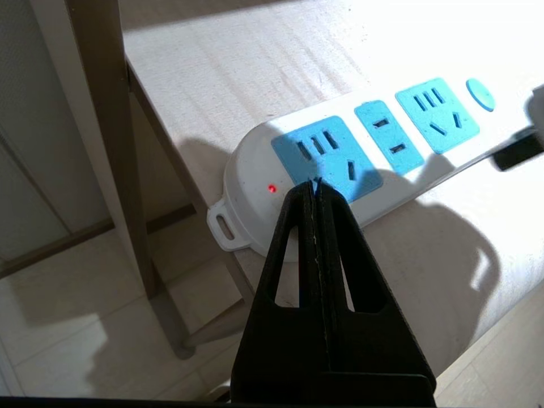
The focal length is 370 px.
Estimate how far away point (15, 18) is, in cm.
34.8
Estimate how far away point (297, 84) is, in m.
0.218
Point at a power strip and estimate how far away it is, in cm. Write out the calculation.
Pixel: (385, 140)
Edges: (342, 96), (382, 215)
Size in pixels = sqrt((382 - 342)^2 + (215 - 96)^2) = 126 px
Physical size ≈ 6.0 cm
Distance from the camera = focal length * physical size / size in pixels = 370 * 6.0 / 126 = 17.6 cm
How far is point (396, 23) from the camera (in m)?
0.264
